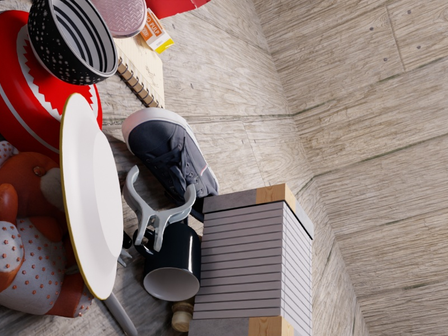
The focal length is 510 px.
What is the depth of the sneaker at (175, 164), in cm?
88.2
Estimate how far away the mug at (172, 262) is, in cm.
77.8
